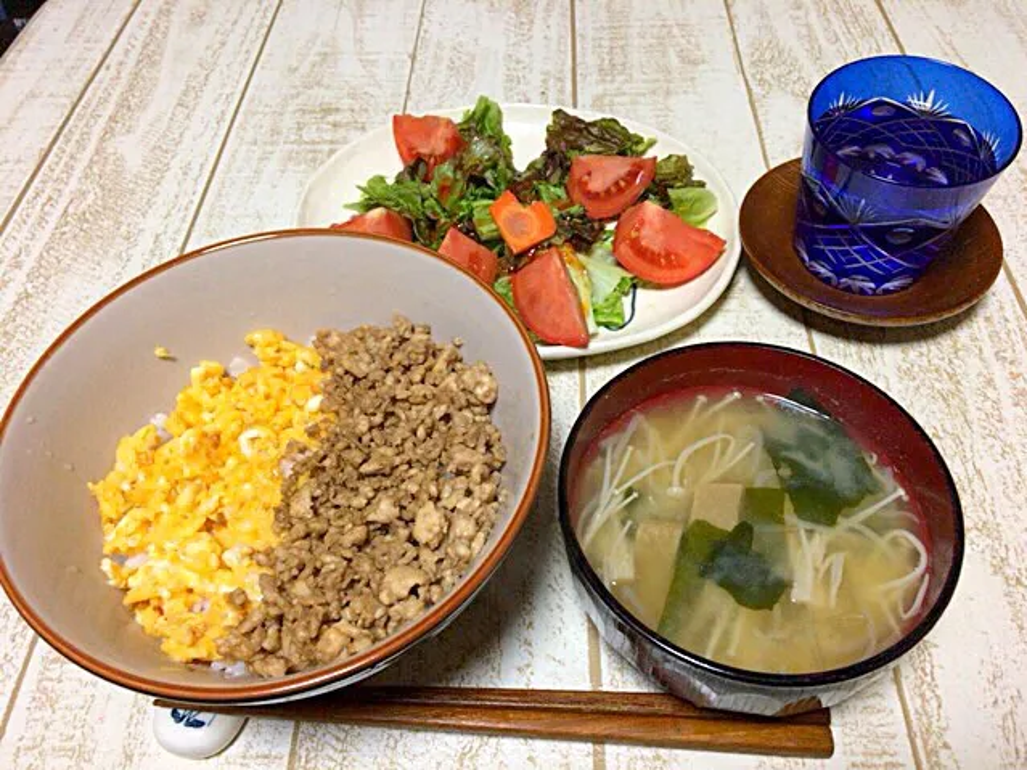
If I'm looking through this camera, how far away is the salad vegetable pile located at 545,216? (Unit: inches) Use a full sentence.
By my estimate, the salad vegetable pile located at 545,216 is 22.2 in from the camera.
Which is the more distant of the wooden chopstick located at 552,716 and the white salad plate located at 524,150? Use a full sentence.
Measured from the camera, the farther of the wooden chopstick located at 552,716 and the white salad plate located at 524,150 is the white salad plate.
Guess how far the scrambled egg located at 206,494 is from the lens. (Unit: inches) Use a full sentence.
From the viewpoint of this photo, the scrambled egg located at 206,494 is 17.6 in away.
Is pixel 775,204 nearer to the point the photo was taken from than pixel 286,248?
No
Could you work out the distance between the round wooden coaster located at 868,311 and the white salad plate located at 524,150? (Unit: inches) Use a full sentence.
The distance separating the round wooden coaster located at 868,311 and the white salad plate located at 524,150 is roughly 7.9 in.
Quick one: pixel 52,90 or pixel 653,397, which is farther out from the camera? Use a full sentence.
Of pixel 653,397 and pixel 52,90, the camera is farther from pixel 52,90.
